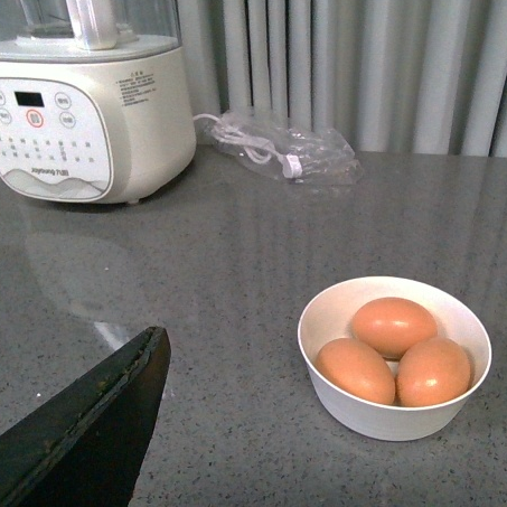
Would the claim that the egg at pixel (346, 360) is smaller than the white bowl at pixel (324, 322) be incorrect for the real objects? No
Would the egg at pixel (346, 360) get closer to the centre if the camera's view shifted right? Yes
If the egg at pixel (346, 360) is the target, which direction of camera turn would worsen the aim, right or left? Left
